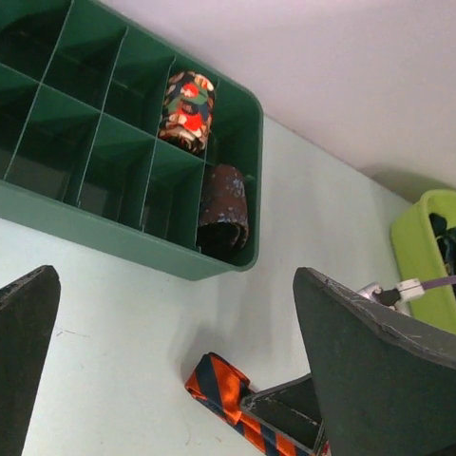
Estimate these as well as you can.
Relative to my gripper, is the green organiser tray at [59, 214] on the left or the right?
left
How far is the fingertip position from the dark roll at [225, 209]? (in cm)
25.4
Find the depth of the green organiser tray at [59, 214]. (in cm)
33.4
